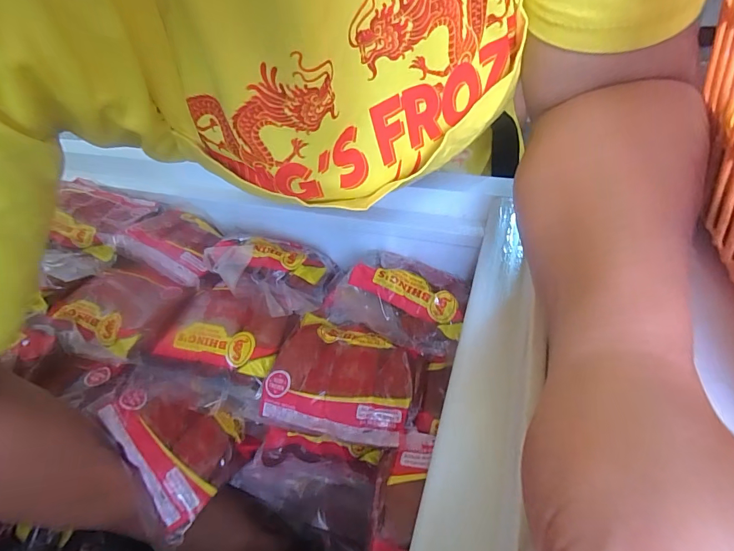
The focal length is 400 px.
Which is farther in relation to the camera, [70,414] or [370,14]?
[70,414]

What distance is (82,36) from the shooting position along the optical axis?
15.5cm

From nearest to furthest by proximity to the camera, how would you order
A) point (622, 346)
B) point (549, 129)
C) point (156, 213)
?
1. point (622, 346)
2. point (549, 129)
3. point (156, 213)

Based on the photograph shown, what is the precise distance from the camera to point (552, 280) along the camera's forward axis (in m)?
0.17

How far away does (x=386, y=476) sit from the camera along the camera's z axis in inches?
11.20

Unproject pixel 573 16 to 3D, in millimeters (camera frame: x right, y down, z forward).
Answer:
(104, -130, 201)

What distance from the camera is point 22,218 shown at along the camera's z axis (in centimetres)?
19.4

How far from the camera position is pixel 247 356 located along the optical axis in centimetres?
35.2

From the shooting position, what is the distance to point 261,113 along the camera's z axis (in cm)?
19.2

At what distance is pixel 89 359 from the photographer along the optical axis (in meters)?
0.38

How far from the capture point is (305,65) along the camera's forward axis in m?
0.17

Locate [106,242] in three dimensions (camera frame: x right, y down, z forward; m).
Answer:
(-0.284, -0.036, 0.437)

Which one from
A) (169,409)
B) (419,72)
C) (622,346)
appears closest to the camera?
(622,346)

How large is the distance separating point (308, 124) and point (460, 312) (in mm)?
207

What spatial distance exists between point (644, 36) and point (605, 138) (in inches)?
2.23

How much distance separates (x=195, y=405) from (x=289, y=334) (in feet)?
0.33

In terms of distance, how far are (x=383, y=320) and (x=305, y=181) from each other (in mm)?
160

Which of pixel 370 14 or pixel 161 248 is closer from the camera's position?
pixel 370 14

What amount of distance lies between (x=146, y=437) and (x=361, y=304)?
8.28 inches

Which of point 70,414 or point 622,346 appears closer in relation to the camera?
point 622,346

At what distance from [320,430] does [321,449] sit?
33 mm

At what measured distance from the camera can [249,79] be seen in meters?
0.18

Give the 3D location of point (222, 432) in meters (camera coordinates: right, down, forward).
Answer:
(-0.126, 0.137, 0.349)
